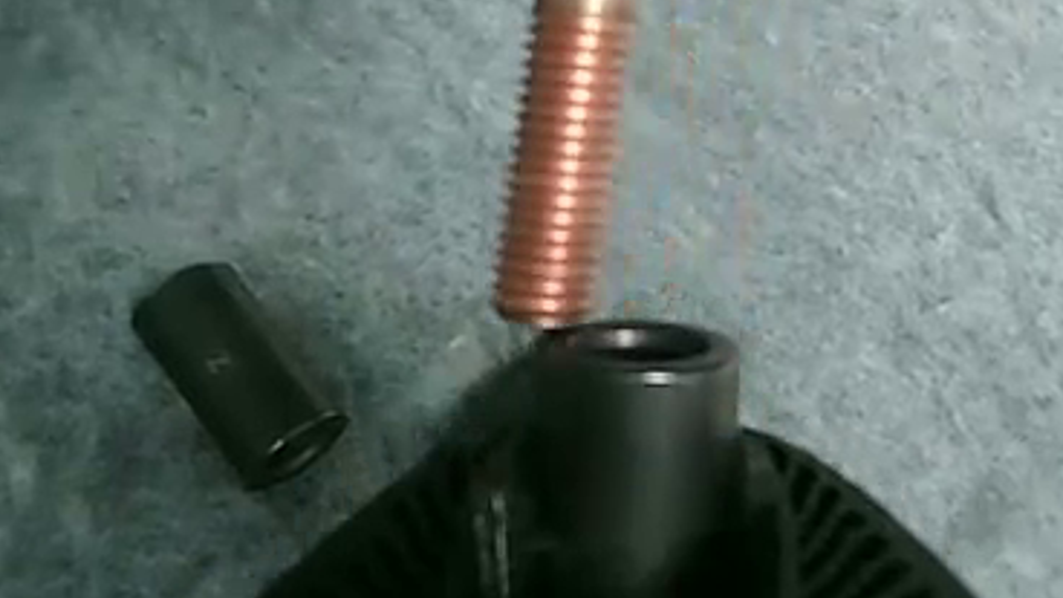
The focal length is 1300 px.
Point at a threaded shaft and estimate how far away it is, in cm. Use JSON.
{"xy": [570, 134], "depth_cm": 11.7}
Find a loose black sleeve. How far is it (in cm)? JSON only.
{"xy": [244, 371], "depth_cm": 20.1}
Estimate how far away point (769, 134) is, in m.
0.31
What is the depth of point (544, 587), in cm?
11.4
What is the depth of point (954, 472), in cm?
27.0
